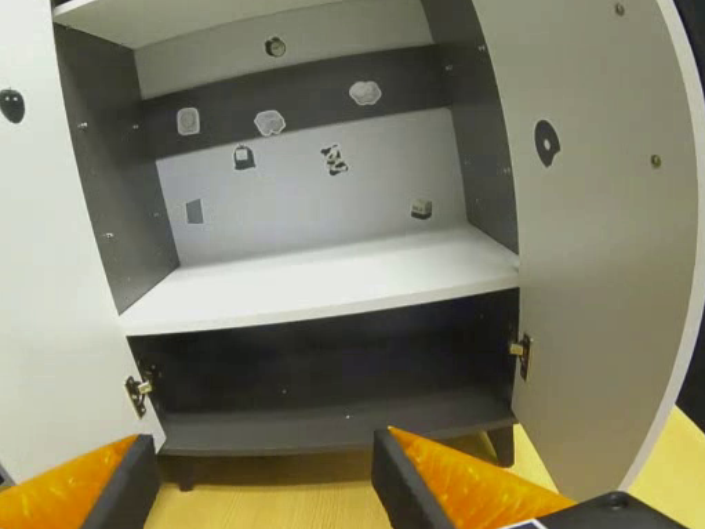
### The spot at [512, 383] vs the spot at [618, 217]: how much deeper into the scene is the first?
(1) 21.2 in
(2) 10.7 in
2

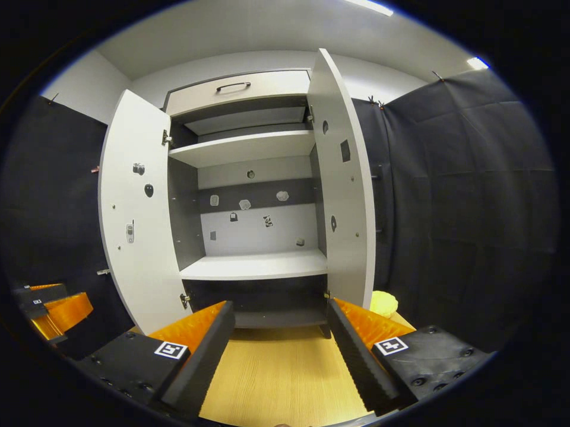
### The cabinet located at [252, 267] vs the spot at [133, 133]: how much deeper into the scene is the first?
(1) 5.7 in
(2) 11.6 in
2

